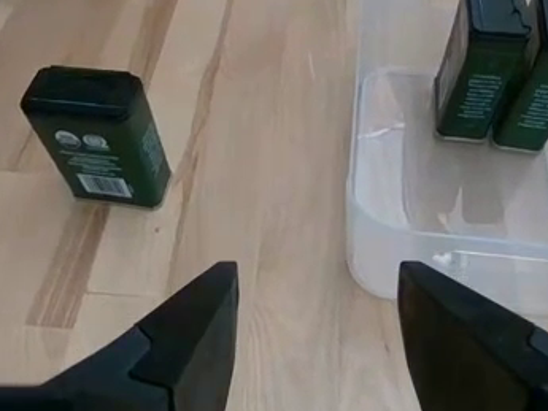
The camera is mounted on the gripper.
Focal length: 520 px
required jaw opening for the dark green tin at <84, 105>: 6 cm
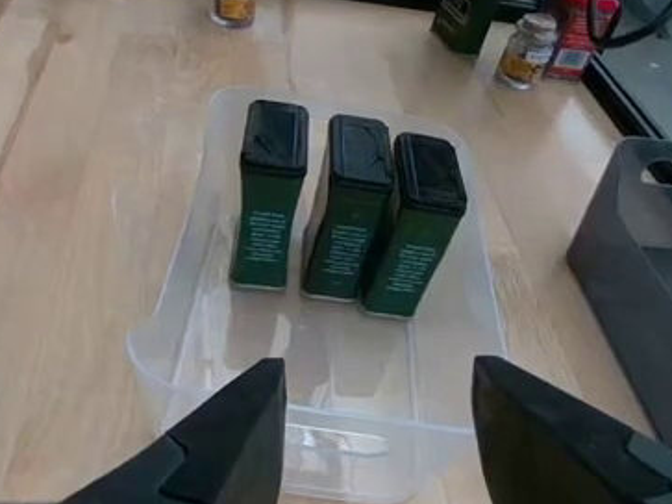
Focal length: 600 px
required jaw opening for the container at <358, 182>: 3 cm
